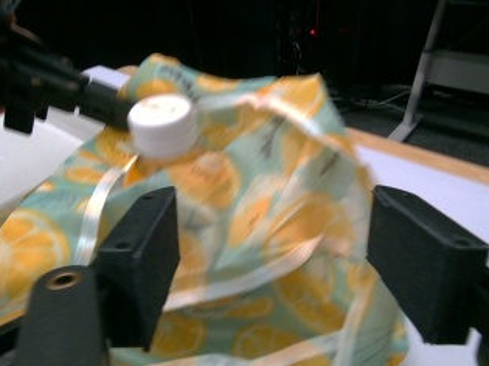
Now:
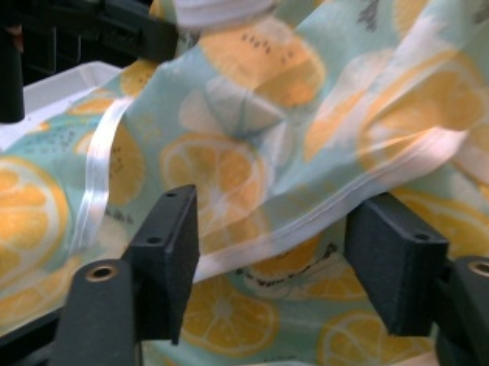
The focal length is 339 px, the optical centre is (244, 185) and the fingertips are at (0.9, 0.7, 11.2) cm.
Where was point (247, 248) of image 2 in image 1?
[188, 295]
